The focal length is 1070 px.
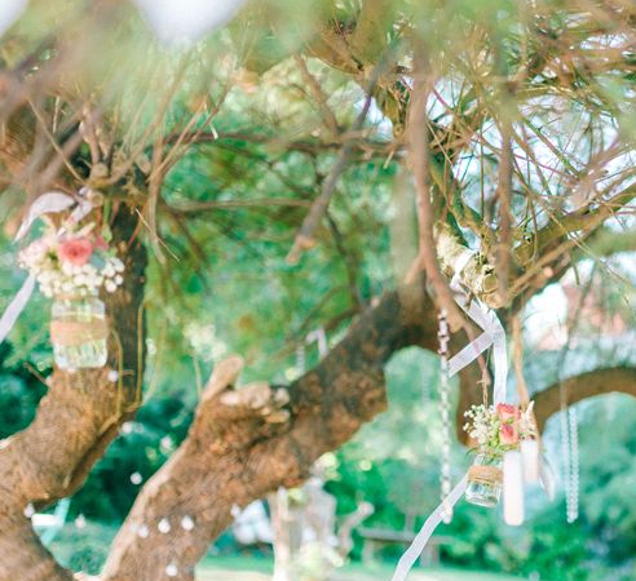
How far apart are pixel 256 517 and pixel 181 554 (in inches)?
277

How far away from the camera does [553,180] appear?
12.6 ft

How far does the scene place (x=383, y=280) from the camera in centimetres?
617

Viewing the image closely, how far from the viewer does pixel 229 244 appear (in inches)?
225

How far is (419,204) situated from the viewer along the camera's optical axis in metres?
2.34

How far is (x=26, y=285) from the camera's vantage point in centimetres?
377

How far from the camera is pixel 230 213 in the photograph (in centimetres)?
539

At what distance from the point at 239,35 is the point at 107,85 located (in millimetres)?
419

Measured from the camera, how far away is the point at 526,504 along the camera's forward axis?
36.1 ft

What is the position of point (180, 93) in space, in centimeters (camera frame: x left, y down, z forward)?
(51, -73, 397)

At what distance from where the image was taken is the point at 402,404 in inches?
372

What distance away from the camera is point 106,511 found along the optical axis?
9705 mm

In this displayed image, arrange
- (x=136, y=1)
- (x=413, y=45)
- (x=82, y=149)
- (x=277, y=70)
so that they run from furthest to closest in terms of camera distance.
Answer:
(x=277, y=70), (x=82, y=149), (x=413, y=45), (x=136, y=1)

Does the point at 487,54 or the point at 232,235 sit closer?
the point at 487,54

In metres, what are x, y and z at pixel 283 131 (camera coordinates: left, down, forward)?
(0.15, -0.71, 4.80)

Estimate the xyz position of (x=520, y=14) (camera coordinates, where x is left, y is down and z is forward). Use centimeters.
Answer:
(-38, -52, 200)

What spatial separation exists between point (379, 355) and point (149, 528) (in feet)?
3.69

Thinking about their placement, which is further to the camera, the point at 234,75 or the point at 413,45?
the point at 234,75

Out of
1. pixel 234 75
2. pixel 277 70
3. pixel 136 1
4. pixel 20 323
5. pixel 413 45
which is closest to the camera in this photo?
pixel 136 1

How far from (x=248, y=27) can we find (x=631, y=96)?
3.88ft

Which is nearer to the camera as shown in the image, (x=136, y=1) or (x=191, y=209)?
(x=136, y=1)

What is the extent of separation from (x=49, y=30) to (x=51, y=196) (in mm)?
1567

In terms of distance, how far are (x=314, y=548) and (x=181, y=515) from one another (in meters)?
3.58
